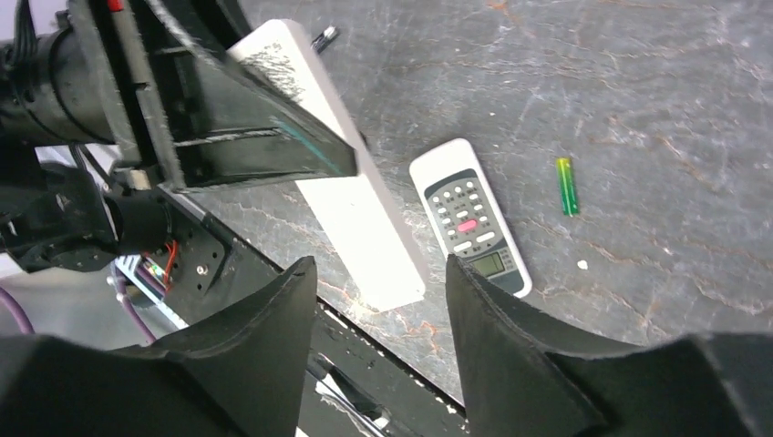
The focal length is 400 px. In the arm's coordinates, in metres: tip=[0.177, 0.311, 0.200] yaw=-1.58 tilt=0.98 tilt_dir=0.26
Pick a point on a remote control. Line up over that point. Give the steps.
Remote control: at (470, 229)
Going straight down, the gripper lands at: (427, 257)
Offset right in the image ≈ 0.005 m
Offset up in the image ≈ 0.016 m
Image right, in the arm's axes = (cos(yaw), sin(yaw)) = (cos(-1.58), sin(-1.58)) = (-0.009, -1.000)
Image up, in the arm's axes = (-sin(yaw), cos(yaw)) = (1.000, -0.009)
Move = offset right × image right + offset up × image up = 0.005 × (-0.009, -1.000) + 0.016 × (1.000, -0.009) = (0.016, -0.005) m
Target = tip + move = (0.177, 0.311) + (0.016, -0.005) = (0.193, 0.306) m
Length of the move = √(0.016² + (-0.005)²) = 0.017 m
Lined up before moving (within 0.02 m)? 0.017 < 0.02, so yes
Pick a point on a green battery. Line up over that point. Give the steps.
Green battery: at (564, 161)
Going straight down, the gripper lands at: (427, 257)
Offset right in the image ≈ 0.073 m
Offset up in the image ≈ 0.067 m
Image right, in the arm's axes = (cos(yaw), sin(yaw)) = (cos(-1.58), sin(-1.58)) = (-0.009, -1.000)
Image up, in the arm's axes = (-sin(yaw), cos(yaw)) = (1.000, -0.009)
Move = offset right × image right + offset up × image up = 0.073 × (-0.009, -1.000) + 0.067 × (1.000, -0.009) = (0.066, -0.074) m
Target = tip + move = (0.177, 0.311) + (0.066, -0.074) = (0.243, 0.237) m
Length of the move = √(0.066² + (-0.074)²) = 0.099 m
Lined up before moving (within 0.02 m)? 0.099 ≥ 0.02, so no
